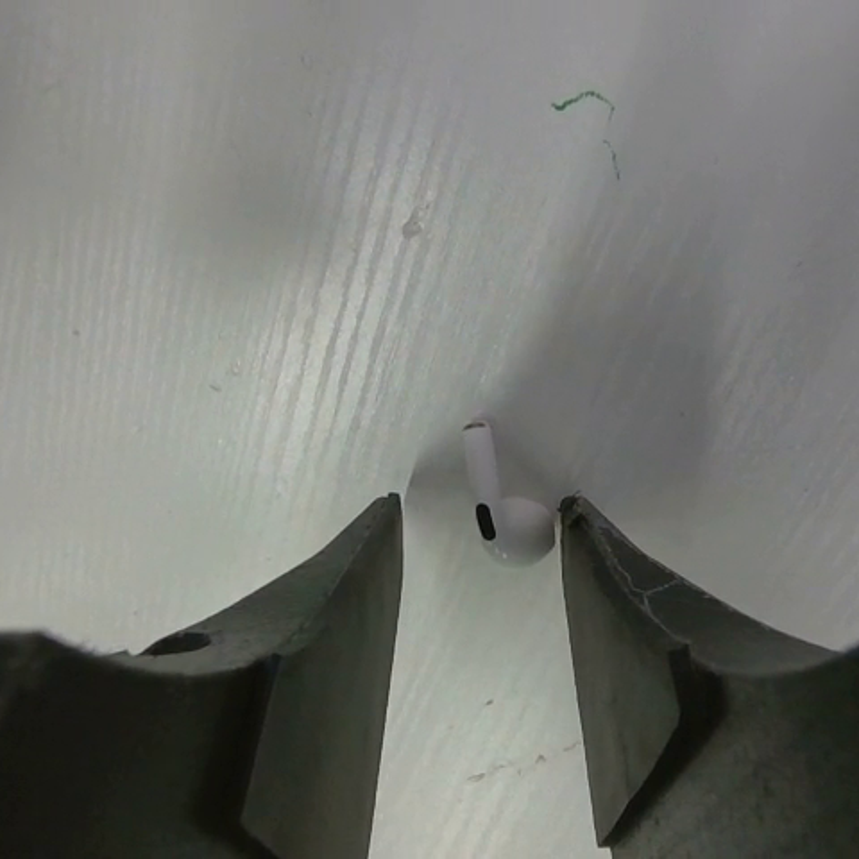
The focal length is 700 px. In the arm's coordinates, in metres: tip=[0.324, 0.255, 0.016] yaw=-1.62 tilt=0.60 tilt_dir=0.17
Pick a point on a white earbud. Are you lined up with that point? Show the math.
White earbud: at (507, 510)
Going straight down, the gripper lands at: (483, 507)
Offset right in the picture ~ 0.005 m
Offset up in the picture ~ -0.001 m
Picture right, in the arm's axes = (cos(yaw), sin(yaw)) = (cos(-1.62), sin(-1.62)) = (-0.049, -0.999)
Picture up, in the arm's axes = (-sin(yaw), cos(yaw)) = (0.999, -0.049)
Move = offset right * picture right + offset up * picture up = 0.005 * (-0.049, -0.999) + (-0.001) * (0.999, -0.049) = (-0.001, -0.005) m
Goal = tip + move = (0.324, 0.255) + (-0.001, -0.005) = (0.323, 0.250) m
Distance to move = sqrt((-0.001)**2 + (-0.005)**2) = 0.005 m
Lined up (within 0.02 m)? 0.005 < 0.02, so yes
